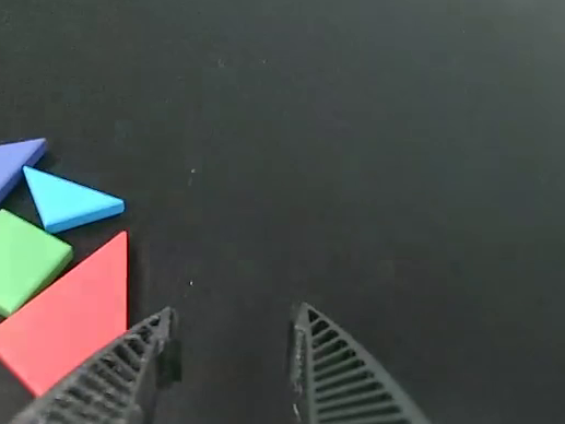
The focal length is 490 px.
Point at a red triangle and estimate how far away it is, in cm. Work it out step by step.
Pixel: (78, 316)
Opposite edges: (9, 368), (126, 279)
Apparent span = √((126 - 9)² + (368 - 279)²) = 147 px
True span ≈ 5.1 cm
Distance = focal length · true span / apparent span = 490 · 5.1 / 147 = 17.0 cm
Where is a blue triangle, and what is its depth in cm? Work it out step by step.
Pixel: (68, 204)
Opposite edges: (59, 230), (75, 184)
Apparent span = √((75 - 59)² + (230 - 184)²) = 49 px
True span ≈ 2.2 cm
Distance = focal length · true span / apparent span = 490 · 2.2 / 49 = 22.0 cm
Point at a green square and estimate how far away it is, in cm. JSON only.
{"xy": [9, 259], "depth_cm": 19.2}
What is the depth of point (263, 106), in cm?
25.8
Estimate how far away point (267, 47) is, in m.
0.281
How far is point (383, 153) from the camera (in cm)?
25.2
